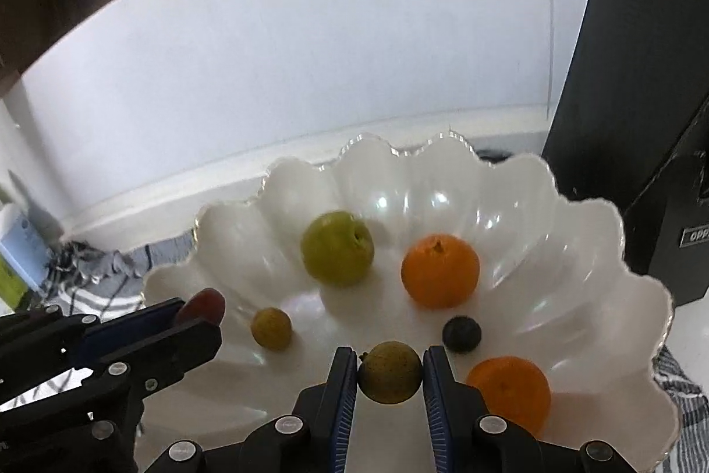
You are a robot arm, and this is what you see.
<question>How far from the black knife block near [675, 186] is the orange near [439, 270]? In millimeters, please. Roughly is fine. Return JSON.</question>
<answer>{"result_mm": 139}</answer>
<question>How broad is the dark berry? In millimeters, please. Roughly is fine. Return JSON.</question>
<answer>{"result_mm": 22}</answer>
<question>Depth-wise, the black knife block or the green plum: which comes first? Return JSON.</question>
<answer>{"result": "black knife block"}</answer>
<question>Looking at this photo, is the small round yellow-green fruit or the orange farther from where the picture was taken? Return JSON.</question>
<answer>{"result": "orange"}</answer>
